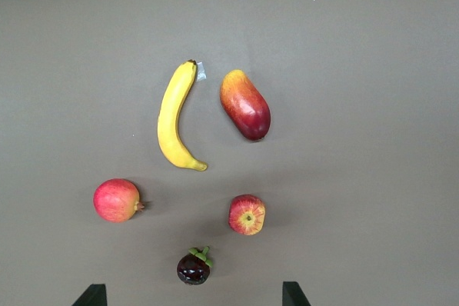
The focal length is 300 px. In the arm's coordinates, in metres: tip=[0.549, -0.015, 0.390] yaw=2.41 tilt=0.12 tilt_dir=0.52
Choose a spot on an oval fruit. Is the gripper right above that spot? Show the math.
Oval fruit: at (242, 102)
Spot straight below the gripper: (217, 168)
Gap right in the picture ≈ 0.044 m
Gap up in the picture ≈ 0.115 m
Picture right, in the arm's axes = (cos(yaw), sin(yaw)) = (cos(2.41), sin(2.41)) = (-0.744, 0.668)
Picture up, in the arm's axes = (-sin(yaw), cos(yaw)) = (-0.668, -0.744)
Move = gap right × picture right + gap up × picture up = 0.044 × (-0.744, 0.668) + 0.115 × (-0.668, -0.744) = (-0.110, -0.056) m
New position = tip + move = (0.549, -0.015) + (-0.110, -0.056) = (0.439, -0.071) m
Length of the move = √((-0.110)² + (-0.056)²) = 0.123 m
Lined up (within 0.02 m)? 0.123 ≥ 0.02, so no
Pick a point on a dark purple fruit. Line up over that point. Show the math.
Dark purple fruit: at (193, 267)
Spot straight below the gripper: (217, 168)
Gap right in the picture ≈ -0.045 m
Gap up in the picture ≈ -0.174 m
Picture right, in the arm's axes = (cos(yaw), sin(yaw)) = (cos(2.41), sin(2.41)) = (-0.744, 0.668)
Picture up, in the arm's axes = (-sin(yaw), cos(yaw)) = (-0.668, -0.744)
Move = gap right × picture right + gap up × picture up = -0.045 × (-0.744, 0.668) + (-0.174) × (-0.668, -0.744) = (0.150, 0.099) m
New position = tip + move = (0.549, -0.015) + (0.150, 0.099) = (0.699, 0.084) m
Length of the move = √(0.150² + 0.099²) = 0.180 m
Lined up already (within 0.02 m)? 0.180 ≥ 0.02, so no
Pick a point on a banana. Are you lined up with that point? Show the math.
Banana: at (172, 147)
Spot straight below the gripper: (217, 168)
Gap right in the picture ≈ -0.075 m
Gap up in the picture ≈ 0.044 m
Picture right, in the arm's axes = (cos(yaw), sin(yaw)) = (cos(2.41), sin(2.41)) = (-0.744, 0.668)
Picture up, in the arm's axes = (-sin(yaw), cos(yaw)) = (-0.668, -0.744)
Move = gap right × picture right + gap up × picture up = -0.075 × (-0.744, 0.668) + 0.044 × (-0.668, -0.744) = (0.026, -0.083) m
New position = tip + move = (0.549, -0.015) + (0.026, -0.083) = (0.575, -0.098) m
Length of the move = √(0.026² + (-0.083)²) = 0.087 m
Lined up (within 0.02 m)? 0.087 ≥ 0.02, so no
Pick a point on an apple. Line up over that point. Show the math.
Apple: at (247, 208)
Spot straight below the gripper: (217, 168)
Gap right in the picture ≈ 0.052 m
Gap up in the picture ≈ -0.059 m
Picture right, in the arm's axes = (cos(yaw), sin(yaw)) = (cos(2.41), sin(2.41)) = (-0.744, 0.668)
Picture up, in the arm's axes = (-sin(yaw), cos(yaw)) = (-0.668, -0.744)
Move = gap right × picture right + gap up × picture up = 0.052 × (-0.744, 0.668) + (-0.059) × (-0.668, -0.744) = (0.001, 0.079) m
New position = tip + move = (0.549, -0.015) + (0.001, 0.079) = (0.550, 0.064) m
Length of the move = √(0.001² + 0.079²) = 0.079 m
Lined up already (within 0.02 m)? 0.079 ≥ 0.02, so no
